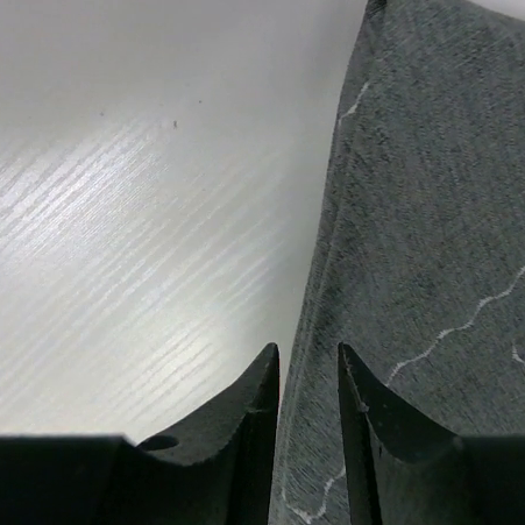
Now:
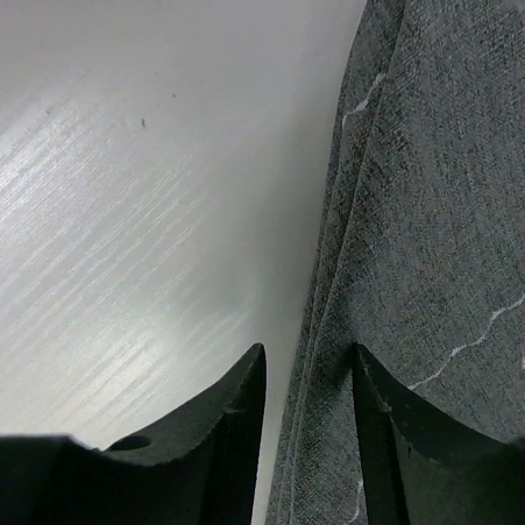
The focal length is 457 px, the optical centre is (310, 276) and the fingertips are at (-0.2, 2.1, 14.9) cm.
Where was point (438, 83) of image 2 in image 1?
[415, 89]
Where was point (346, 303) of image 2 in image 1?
[338, 277]
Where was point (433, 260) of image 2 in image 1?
[422, 247]
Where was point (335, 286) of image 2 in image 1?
[329, 263]
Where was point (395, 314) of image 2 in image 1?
[387, 296]
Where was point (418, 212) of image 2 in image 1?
[404, 201]
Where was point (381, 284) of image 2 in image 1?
[372, 265]
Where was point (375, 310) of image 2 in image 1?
[370, 290]
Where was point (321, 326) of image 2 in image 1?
[317, 298]
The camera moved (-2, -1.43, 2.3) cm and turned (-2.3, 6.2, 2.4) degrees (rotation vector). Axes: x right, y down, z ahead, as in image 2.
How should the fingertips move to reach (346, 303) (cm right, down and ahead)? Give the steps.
Same point in image 1: (338, 277)
Lens distortion: small
Corrected for the turn = (338, 277) rotated by (2.3, -6.2, -2.4) degrees = (288, 259)
Disparity in x = 288 - 346 = -58 px
Pixels from centre = 288 - 310 = -22 px
Depth = (focal length * move right - pixels from centre * move ahead) / disparity = (457 * (-2) - (-22) * 2.3) / (-58) = (-914 - (-50.6)) / (-58) = -863.4 / (-58) = 14.9 cm
Right of the camera = (x - centre x) * depth / focal length = (346 - 310) * 14.9 / 457 = 1.2 cm
Down from the camera = (y - centre y) * depth / focal length = (303 - 276) * 14.9 / 457 = 0.9 cm
Offset = (right, down, depth) - fingertips = (1.2, 0.9, 14.9) - (-0.2, 2.1, 14.9) = (1.4, -1.2, 0.0) cm
Would the fingertips close on that exact spot? maybe
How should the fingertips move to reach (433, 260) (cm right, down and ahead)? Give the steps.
Same point in image 1: (422, 247)
Lens distortion: small
Corrected for the turn = (422, 247) rotated by (2.3, -6.2, -2.4) degrees = (369, 226)
Disparity in x = 369 - 433 = -64 px
Pixels from centre = 369 - 310 = 59 px
Depth = (focal length * move right - pixels from centre * move ahead) / disparity = (457 * (-2) - 59 * 2.3) / (-64) = (-914 - 135.7) / (-64) = -1049.7 / (-64) = 16.4 cm
Right of the camera = (x - centre x) * depth / focal length = (433 - 310) * 16.4 / 457 = 4.4 cm
Down from the camera = (y - centre y) * depth / focal length = (260 - 276) * 16.4 / 457 = -0.6 cm
Offset = (right, down, depth) - fingertips = (4.4, -0.6, 16.4) - (-0.2, 2.1, 14.9) = (4.6, -2.7, 1.5) cm
Would the fingertips close on that exact spot? no
